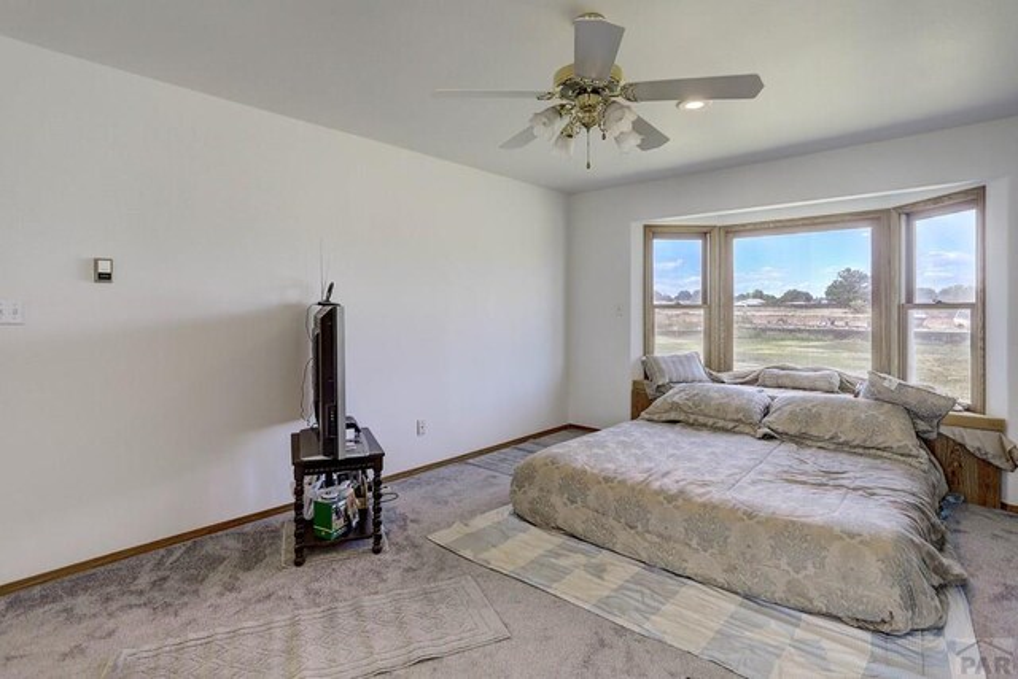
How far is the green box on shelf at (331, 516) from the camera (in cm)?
266.2
